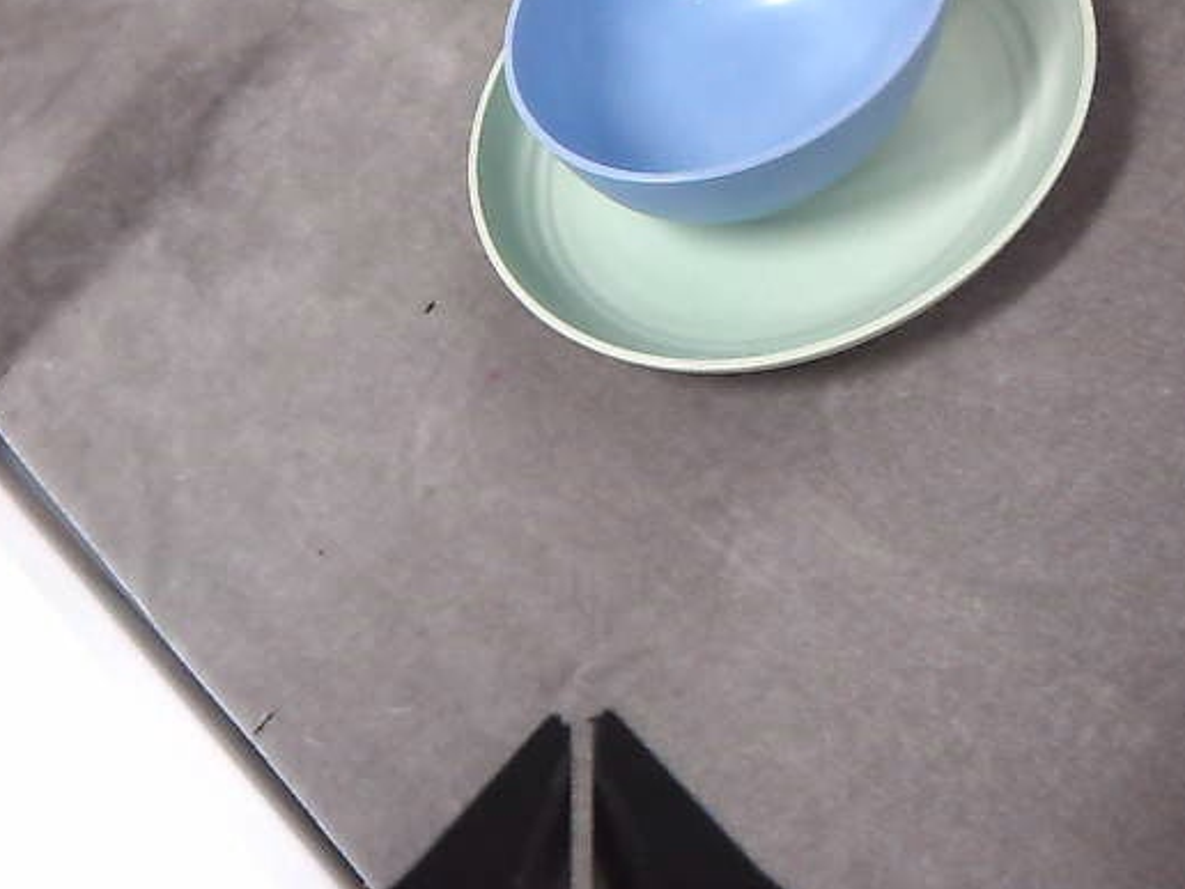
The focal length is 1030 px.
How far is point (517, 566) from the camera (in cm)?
32.9
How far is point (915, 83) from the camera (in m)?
0.285
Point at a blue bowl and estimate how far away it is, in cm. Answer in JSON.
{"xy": [708, 88], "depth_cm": 35.9}
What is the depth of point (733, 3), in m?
0.365
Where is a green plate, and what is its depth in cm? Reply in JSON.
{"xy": [804, 283], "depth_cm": 32.3}
